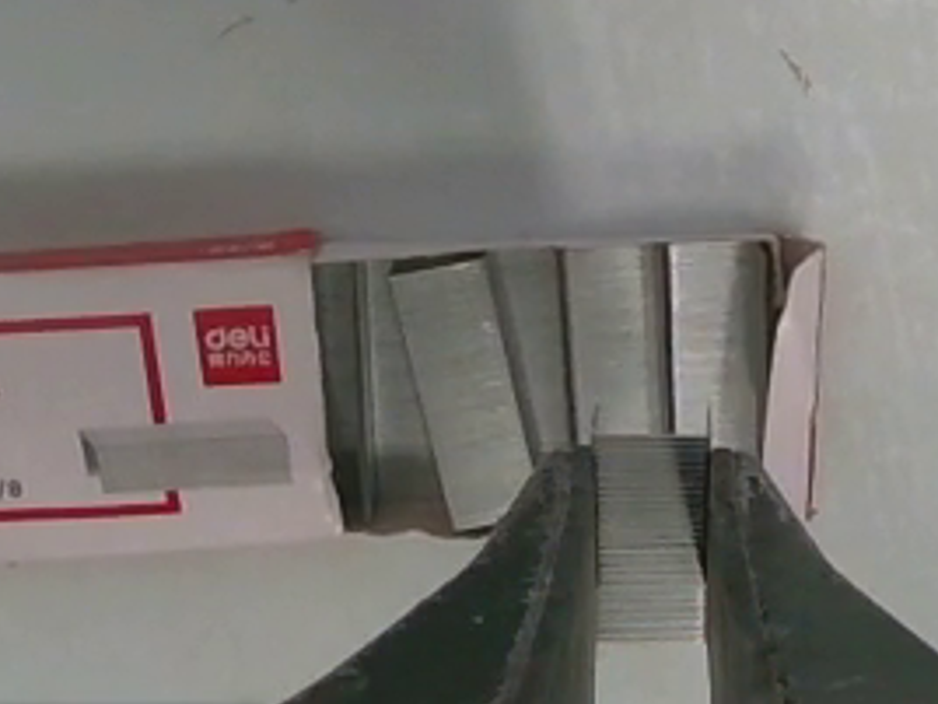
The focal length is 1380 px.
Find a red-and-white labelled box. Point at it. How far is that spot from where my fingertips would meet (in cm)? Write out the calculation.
Where the fingertips would meet: pixel (656, 489), depth ≈ 14.9 cm
Red-and-white labelled box: pixel (47, 404), depth ≈ 16.7 cm
Ahead = object depth − fingertip depth = 16.7 − 14.9 = 1.8 cm
Right of the fingertips ≈ -7.5 cm
Down from the fingertips ≈ -0.8 cm
Distance = √(ahead² + right² + down²) = √(1.8² + (-7.5)² + (-0.8)²) = 7.8 cm
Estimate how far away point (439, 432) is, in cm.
17.3
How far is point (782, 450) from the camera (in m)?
0.175
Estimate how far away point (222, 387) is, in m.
0.167
